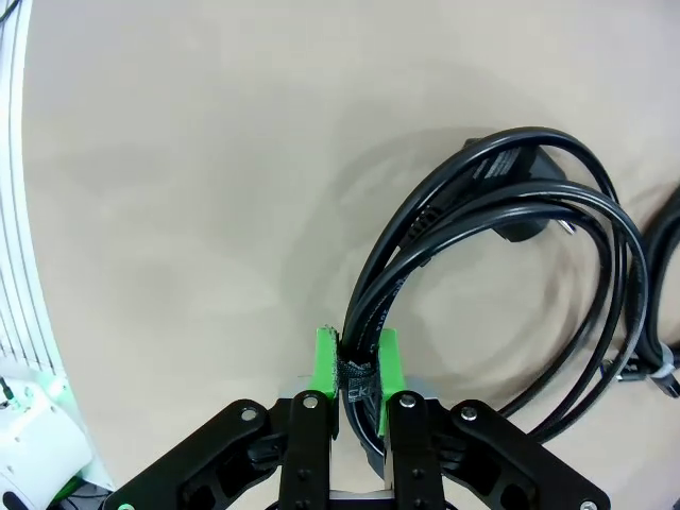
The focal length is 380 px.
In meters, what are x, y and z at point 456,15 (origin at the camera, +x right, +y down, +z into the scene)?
(0.046, -0.100, 0.130)

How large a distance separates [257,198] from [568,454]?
25.3 cm

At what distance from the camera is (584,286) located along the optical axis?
0.542 feet

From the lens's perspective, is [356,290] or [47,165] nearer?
[356,290]

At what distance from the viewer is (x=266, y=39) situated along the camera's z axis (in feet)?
0.45

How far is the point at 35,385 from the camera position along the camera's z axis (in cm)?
39.1

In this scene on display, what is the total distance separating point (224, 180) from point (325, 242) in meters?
0.05

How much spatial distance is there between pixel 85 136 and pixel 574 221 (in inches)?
8.62

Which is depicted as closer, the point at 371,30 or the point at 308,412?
the point at 308,412

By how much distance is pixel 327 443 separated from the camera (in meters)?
0.09

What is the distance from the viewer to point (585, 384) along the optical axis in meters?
0.16

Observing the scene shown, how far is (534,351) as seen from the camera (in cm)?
17.9

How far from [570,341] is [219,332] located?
0.18m

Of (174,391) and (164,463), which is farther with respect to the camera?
(174,391)

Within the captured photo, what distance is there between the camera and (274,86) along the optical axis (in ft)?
0.47

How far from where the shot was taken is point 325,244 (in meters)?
0.17

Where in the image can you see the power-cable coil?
(499,202)

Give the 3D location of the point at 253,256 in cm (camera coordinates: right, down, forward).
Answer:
(-4.0, -0.2, 16.9)
